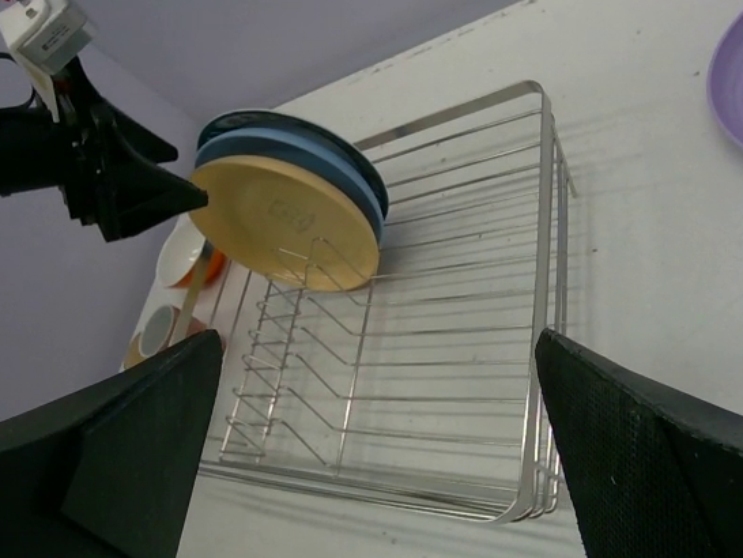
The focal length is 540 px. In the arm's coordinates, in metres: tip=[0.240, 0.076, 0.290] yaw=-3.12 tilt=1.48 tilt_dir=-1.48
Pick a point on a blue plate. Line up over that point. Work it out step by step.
Blue plate: pixel (289, 146)
Going straight down, the gripper lands at: (656, 476)
Offset right in the image ≈ -0.177 m
Offset up in the image ≈ 0.255 m
Image right, in the arm's axes = (cos(yaw), sin(yaw)) = (cos(-3.12), sin(-3.12)) = (-1.000, -0.022)
Image up, in the arm's axes = (-sin(yaw), cos(yaw)) = (0.022, -1.000)
Move = offset right × image right + offset up × image up = -0.177 × (-1.000, -0.022) + 0.255 × (0.022, -1.000) = (0.183, -0.251) m
Target = tip + move = (0.240, 0.076) + (0.183, -0.251) = (0.423, -0.175) m
Distance to move = √(0.183² + (-0.251)²) = 0.311 m
Lined up to begin with (within 0.02 m)? 0.311 ≥ 0.02, so no
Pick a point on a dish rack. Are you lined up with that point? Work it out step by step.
Dish rack: pixel (388, 394)
Going straight down, the gripper lands at: (656, 476)
Offset right in the image ≈ -0.207 m
Offset up in the image ≈ 0.096 m
Image right, in the arm's axes = (cos(yaw), sin(yaw)) = (cos(-3.12), sin(-3.12)) = (-1.000, -0.022)
Image up, in the arm's axes = (-sin(yaw), cos(yaw)) = (0.022, -1.000)
Move = offset right × image right + offset up × image up = -0.207 × (-1.000, -0.022) + 0.096 × (0.022, -1.000) = (0.209, -0.091) m
Target = tip + move = (0.240, 0.076) + (0.209, -0.091) = (0.449, -0.015) m
Distance to move = √(0.209² + (-0.091)²) = 0.228 m
Lined up (within 0.02 m)? 0.228 ≥ 0.02, so no
